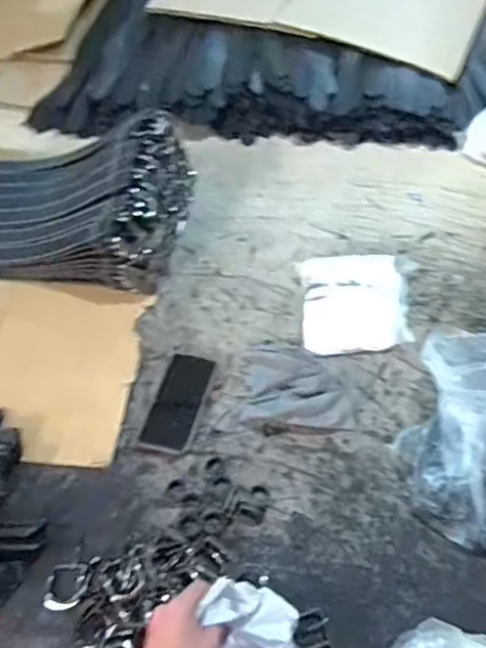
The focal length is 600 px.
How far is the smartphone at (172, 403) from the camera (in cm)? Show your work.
Edges: (197, 356), (160, 451)
Real size across the view ≈ 15.0 cm
Size in the image = sqrt((197 - 160)^2 + (451 - 356)^2) = 102 px
Depth = focal length * real size / size in the image = 600 * 15.0 / 102 = 88.2 cm
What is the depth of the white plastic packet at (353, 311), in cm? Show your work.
Edges: (302, 305), (407, 305)
Real size across the view ≈ 17.0 cm
Size in the image = 407 - 302 = 105 px
Depth = focal length * real size / size in the image = 600 * 17.0 / 105 = 97.1 cm
